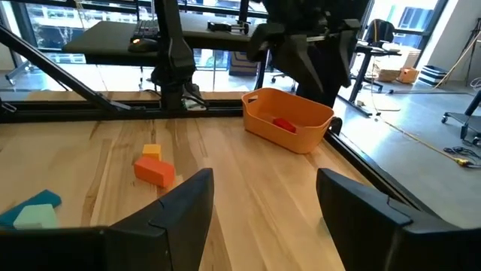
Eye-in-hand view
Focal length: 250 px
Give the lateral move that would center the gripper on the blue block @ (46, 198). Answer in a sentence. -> I'd say 290 mm to the left.
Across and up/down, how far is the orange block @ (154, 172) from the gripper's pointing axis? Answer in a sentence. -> Shift 159 mm to the left and 138 mm down.
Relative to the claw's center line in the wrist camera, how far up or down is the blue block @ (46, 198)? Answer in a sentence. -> Nudge it 145 mm down.
